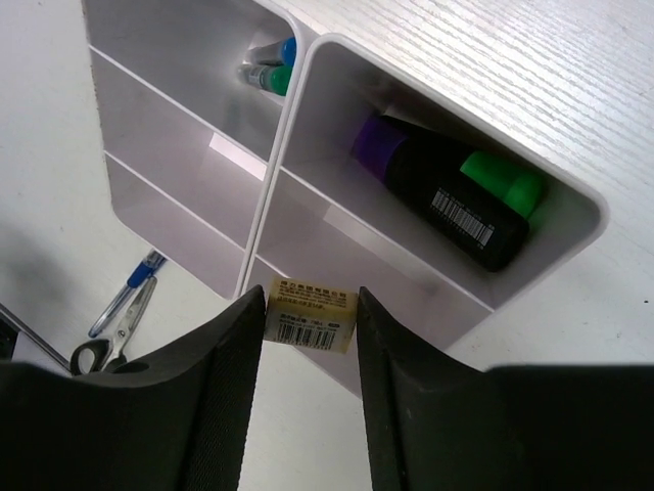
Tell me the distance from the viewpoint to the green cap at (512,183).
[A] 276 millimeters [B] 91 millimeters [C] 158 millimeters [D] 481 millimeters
C
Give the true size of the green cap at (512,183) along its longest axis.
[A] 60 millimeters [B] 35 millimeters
B
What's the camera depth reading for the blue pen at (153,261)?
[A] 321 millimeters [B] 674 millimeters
A
